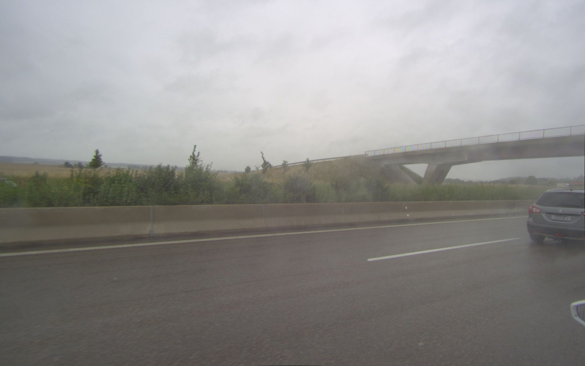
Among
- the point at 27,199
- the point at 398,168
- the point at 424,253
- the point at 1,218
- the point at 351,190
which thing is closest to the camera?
the point at 424,253

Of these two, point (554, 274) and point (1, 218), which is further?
point (1, 218)

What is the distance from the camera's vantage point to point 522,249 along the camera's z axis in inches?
273

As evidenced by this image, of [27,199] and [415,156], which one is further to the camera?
[415,156]

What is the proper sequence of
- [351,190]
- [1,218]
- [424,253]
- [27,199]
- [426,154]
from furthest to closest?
[426,154], [351,190], [27,199], [1,218], [424,253]

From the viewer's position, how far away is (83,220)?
782 centimetres

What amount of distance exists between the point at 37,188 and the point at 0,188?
720mm

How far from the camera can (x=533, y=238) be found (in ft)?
22.6

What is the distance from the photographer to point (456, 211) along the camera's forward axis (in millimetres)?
16085

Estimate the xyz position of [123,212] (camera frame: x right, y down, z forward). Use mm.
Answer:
(-4780, 729, 8370)

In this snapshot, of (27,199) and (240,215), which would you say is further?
(240,215)

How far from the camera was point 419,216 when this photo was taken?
14562 mm

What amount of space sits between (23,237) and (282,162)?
64914mm

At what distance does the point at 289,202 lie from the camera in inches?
433

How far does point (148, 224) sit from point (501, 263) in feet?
30.2

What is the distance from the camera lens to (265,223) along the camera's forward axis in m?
10.3

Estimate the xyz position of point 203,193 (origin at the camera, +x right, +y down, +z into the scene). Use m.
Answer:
(-2.94, 0.25, 9.70)

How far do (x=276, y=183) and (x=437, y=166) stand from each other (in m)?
45.1

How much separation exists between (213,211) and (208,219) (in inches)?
10.8

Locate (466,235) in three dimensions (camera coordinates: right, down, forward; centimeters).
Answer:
(434, 124, 760)

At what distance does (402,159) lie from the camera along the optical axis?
54.7m

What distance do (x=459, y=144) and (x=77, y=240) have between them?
157ft

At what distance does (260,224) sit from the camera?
10.2 m
